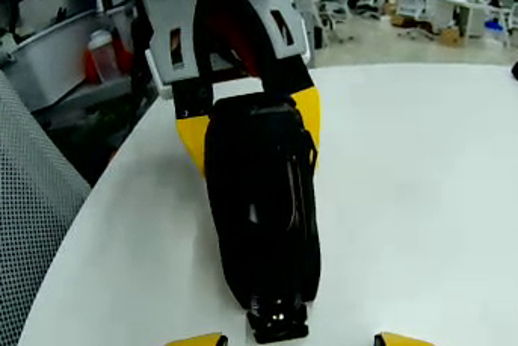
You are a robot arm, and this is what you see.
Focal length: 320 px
How wide does the hand have to open to take the tape measure at (263, 201), in mm? A rough figure will do.
About 47 mm

How far back from the lens is the tape measure at (263, 201), in mm? A rough figure will do.
About 134 mm

